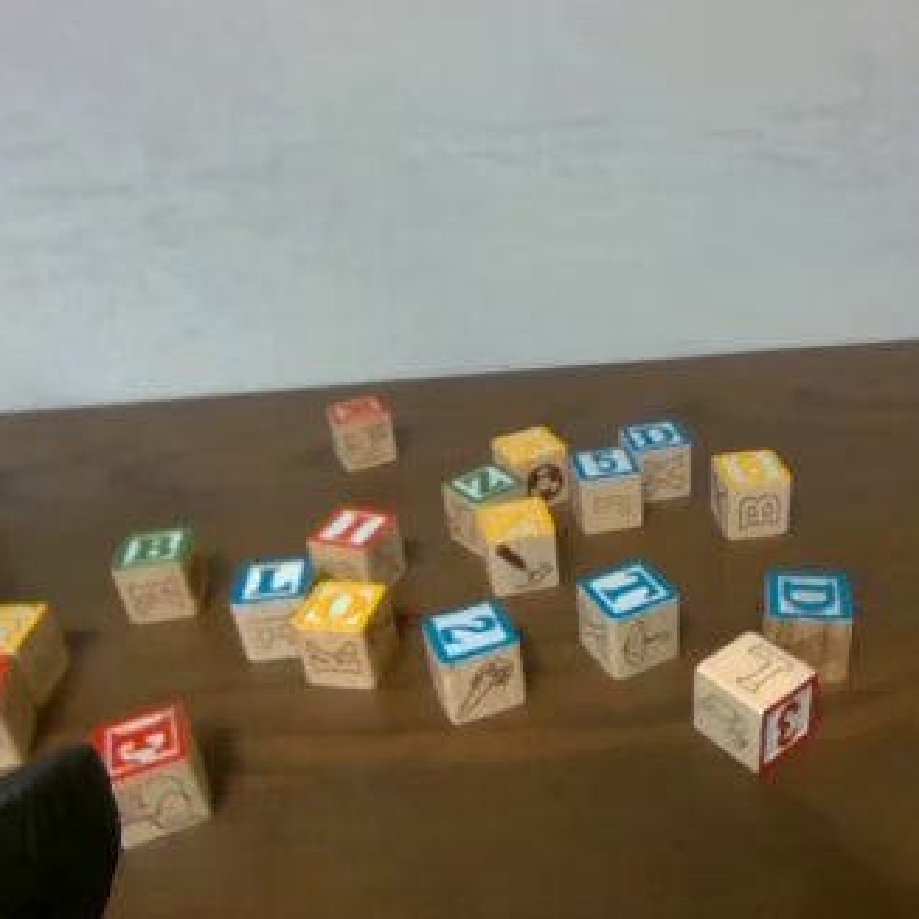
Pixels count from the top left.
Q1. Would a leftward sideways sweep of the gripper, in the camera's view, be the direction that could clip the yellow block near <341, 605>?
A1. yes

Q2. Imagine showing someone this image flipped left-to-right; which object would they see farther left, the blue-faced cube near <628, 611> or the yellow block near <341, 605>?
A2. the blue-faced cube

